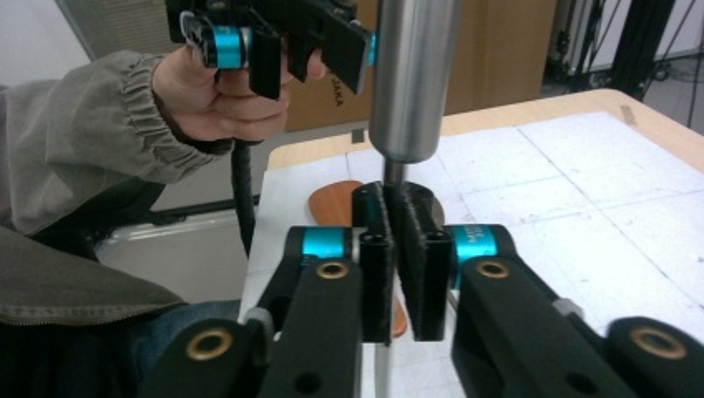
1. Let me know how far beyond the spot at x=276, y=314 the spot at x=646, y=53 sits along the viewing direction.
About 105.9cm
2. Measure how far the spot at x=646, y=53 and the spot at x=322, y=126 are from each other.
About 141.1cm
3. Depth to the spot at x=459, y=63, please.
About 181.3cm
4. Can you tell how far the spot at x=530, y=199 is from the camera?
About 40.1cm
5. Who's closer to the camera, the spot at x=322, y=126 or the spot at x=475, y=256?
The spot at x=475, y=256
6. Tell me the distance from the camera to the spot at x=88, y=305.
About 37.7cm
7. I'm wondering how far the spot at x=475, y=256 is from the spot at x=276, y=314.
About 4.3cm
